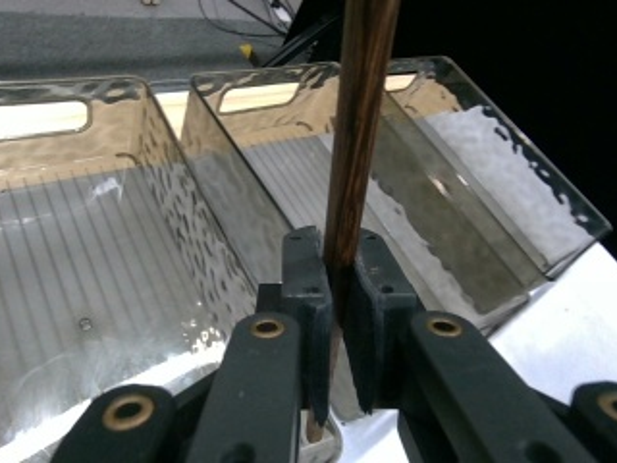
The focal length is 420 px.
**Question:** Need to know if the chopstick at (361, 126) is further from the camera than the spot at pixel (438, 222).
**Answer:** nope

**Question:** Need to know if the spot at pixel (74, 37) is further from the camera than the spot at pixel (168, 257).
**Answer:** yep

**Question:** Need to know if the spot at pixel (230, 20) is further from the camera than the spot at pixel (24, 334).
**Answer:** yep

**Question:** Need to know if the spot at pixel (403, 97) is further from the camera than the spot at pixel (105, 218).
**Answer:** yep

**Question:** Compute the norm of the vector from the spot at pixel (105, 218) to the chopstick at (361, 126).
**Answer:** ~10.5 in

